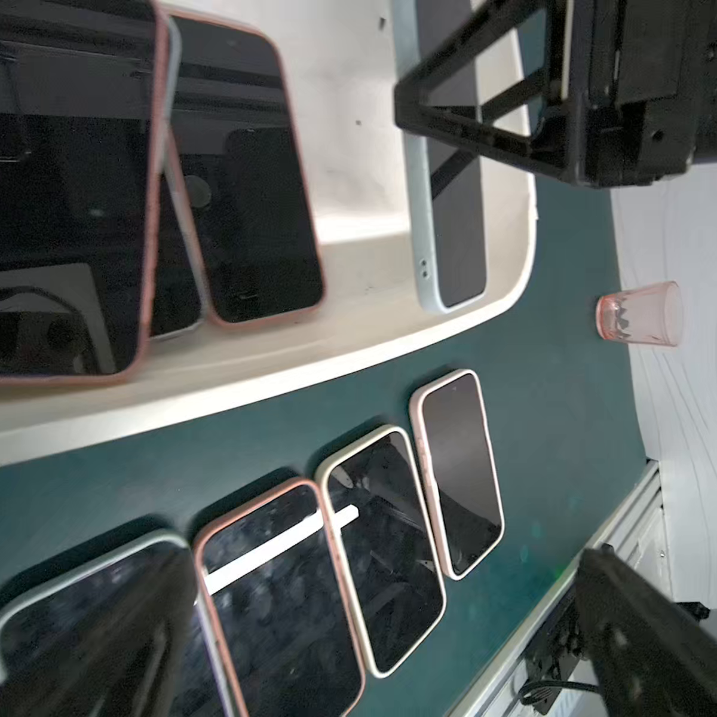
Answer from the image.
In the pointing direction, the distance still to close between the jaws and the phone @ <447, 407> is 8.2 inches.
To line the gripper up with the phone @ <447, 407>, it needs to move 1.9 inches to the right.
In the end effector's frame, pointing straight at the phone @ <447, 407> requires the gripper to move down.
